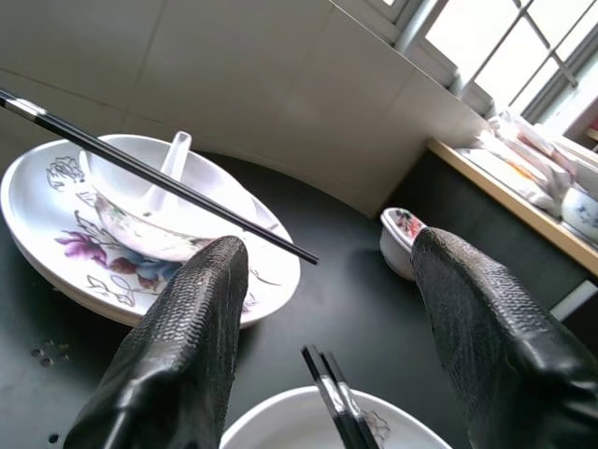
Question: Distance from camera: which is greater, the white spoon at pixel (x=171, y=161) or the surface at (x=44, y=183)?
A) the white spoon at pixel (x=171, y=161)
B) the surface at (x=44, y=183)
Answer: A

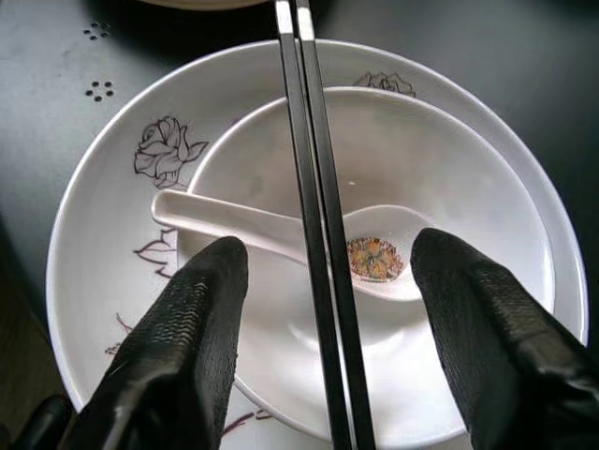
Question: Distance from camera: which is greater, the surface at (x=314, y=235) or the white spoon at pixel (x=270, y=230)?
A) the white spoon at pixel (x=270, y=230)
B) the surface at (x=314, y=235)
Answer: A

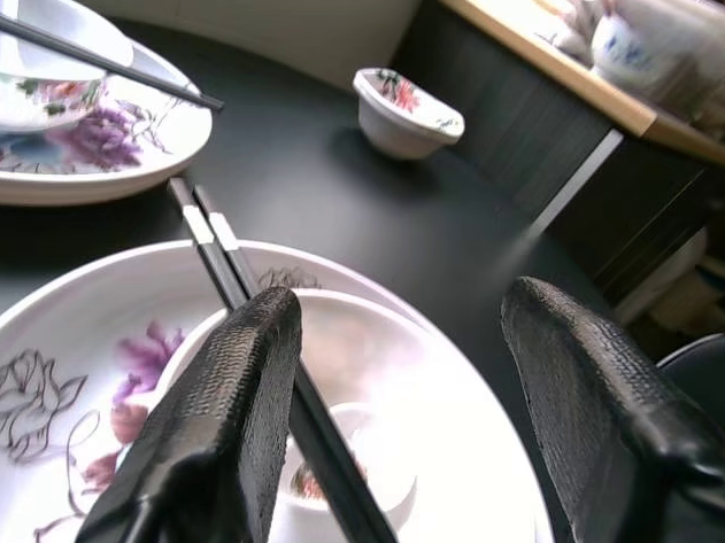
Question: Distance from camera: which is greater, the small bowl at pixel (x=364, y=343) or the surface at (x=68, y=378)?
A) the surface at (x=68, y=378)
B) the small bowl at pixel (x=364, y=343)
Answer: B

